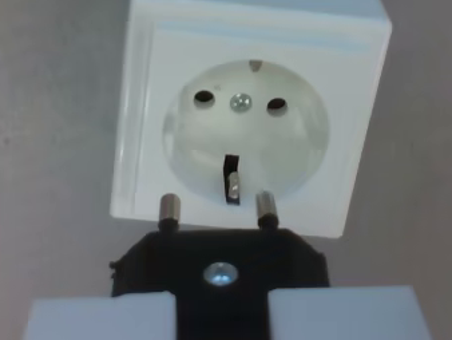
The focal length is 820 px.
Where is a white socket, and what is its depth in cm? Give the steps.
Pixel: (257, 48)
Opposite edges: (123, 76), (372, 104)
Apparent size = √((372 - 123)² + (104 - 76)²) = 251 px
Actual size ≈ 5.9 cm
Distance from the camera = focal length × actual size / apparent size = 820 × 5.9 / 251 = 19.3 cm
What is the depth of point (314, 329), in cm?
10.3
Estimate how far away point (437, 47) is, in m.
0.239
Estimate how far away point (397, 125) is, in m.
0.250
